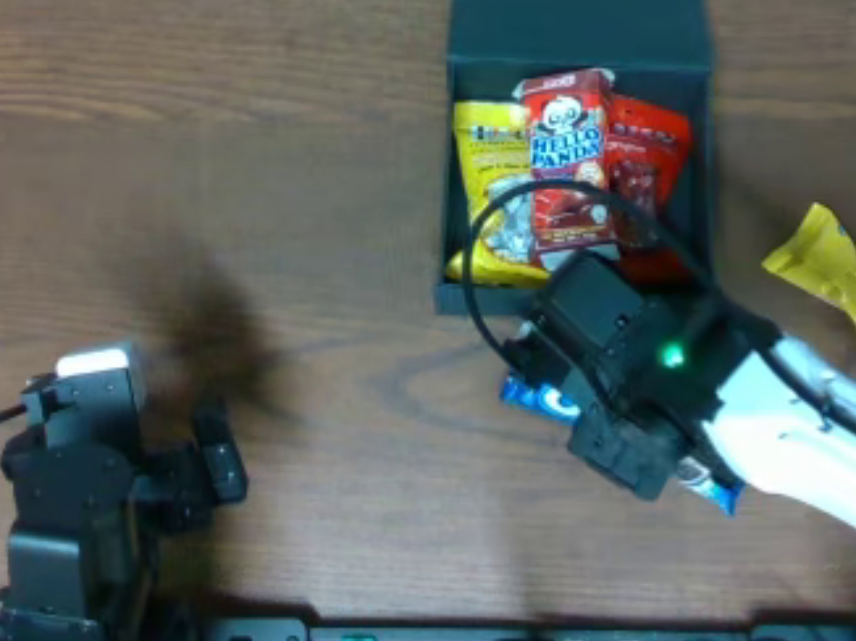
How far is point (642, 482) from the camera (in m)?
0.759
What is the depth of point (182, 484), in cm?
71.2
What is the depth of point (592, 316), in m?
0.660
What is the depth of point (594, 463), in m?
0.761
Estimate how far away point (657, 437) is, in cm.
59.8
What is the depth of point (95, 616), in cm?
58.9
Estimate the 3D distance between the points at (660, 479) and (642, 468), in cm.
1.3
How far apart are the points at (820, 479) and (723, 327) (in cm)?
10.1
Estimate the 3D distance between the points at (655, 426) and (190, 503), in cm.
29.5
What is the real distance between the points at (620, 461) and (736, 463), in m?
0.195
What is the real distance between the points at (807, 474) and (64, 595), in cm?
35.5
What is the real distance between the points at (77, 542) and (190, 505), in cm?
15.9
